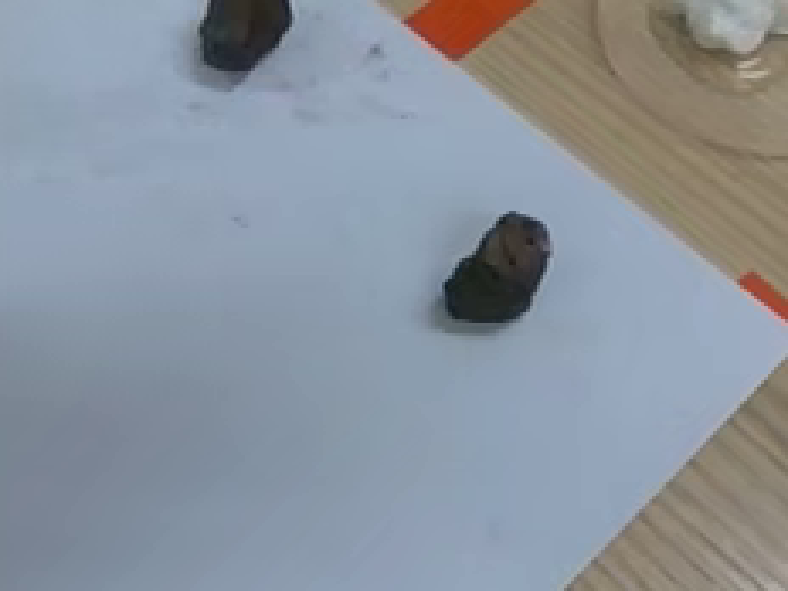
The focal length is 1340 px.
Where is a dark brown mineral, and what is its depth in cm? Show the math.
Pixel: (490, 287)
Endpoints: (462, 321), (543, 229)
Apparent size = √((543 - 462)² + (321 - 229)²) = 123 px
True size ≈ 2.9 cm
Depth = focal length × true size / apparent size = 1340 × 2.9 / 123 = 31.6 cm
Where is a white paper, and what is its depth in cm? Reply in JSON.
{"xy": [195, 514], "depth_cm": 29.7}
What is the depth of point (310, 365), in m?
0.316
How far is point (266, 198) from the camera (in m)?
0.336
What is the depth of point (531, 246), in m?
0.313
